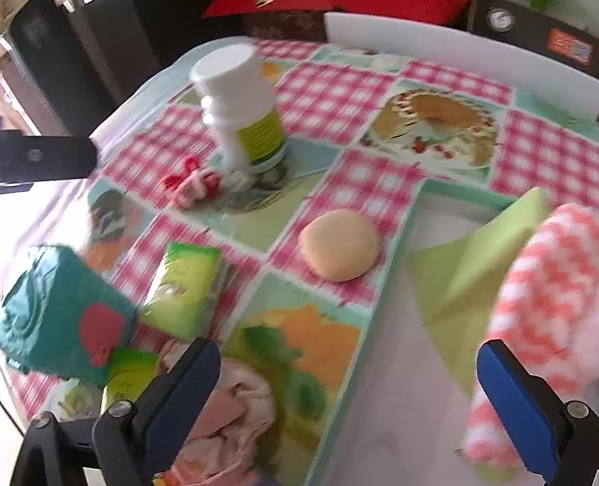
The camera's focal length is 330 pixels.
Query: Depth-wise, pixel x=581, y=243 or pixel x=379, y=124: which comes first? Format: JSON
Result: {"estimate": "pixel x=581, y=243"}
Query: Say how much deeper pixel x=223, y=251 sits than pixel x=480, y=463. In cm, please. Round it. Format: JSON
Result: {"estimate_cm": 9}
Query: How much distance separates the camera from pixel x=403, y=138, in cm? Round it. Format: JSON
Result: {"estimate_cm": 26}
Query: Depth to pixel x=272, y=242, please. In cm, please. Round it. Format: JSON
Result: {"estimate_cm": 23}
